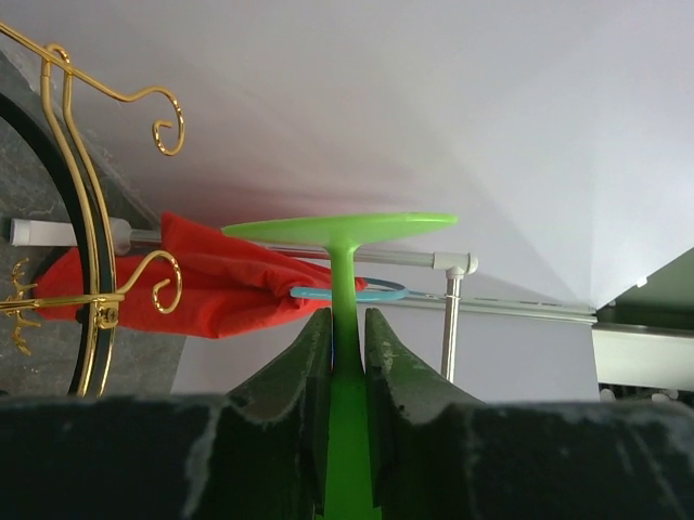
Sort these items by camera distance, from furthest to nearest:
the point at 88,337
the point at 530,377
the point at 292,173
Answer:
the point at 530,377, the point at 292,173, the point at 88,337

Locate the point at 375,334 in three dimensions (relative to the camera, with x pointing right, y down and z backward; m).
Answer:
(0.006, 0.020, -0.114)

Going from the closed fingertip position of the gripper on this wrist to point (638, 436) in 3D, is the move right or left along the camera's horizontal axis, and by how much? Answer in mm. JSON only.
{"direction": "right", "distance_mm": 24}

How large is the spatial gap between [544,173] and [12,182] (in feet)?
2.130

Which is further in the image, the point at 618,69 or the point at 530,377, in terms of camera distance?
the point at 530,377

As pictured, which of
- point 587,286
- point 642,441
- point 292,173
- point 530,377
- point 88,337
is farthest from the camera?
point 530,377

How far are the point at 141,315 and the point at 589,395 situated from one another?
0.934 metres

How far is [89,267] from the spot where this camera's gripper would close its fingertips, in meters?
0.144

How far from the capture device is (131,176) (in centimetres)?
64.9

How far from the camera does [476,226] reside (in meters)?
0.695

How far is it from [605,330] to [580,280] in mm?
584

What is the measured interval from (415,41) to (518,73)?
0.363ft

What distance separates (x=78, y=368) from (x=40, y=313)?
15.92 inches

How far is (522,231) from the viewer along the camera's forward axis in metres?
0.698

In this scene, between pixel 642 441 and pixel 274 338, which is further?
pixel 274 338

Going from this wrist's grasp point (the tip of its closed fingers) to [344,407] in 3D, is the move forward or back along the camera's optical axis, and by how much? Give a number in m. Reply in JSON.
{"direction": "back", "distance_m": 0.028}

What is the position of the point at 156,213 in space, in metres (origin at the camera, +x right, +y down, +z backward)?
(-0.351, -0.081, -0.749)

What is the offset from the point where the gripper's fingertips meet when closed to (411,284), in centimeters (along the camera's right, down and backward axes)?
(13.2, 3.7, -80.5)

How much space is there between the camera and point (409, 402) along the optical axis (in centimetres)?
7.1

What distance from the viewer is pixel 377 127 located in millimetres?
510

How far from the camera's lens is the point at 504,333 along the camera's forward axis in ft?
3.276

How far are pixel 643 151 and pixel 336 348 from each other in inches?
21.25

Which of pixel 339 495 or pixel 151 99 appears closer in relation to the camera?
pixel 339 495

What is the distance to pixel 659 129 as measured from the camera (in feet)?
1.543

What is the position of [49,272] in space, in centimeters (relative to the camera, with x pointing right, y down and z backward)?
(-37.4, 1.6, -51.4)

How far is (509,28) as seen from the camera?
38.6 cm

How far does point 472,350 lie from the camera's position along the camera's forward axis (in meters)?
0.986
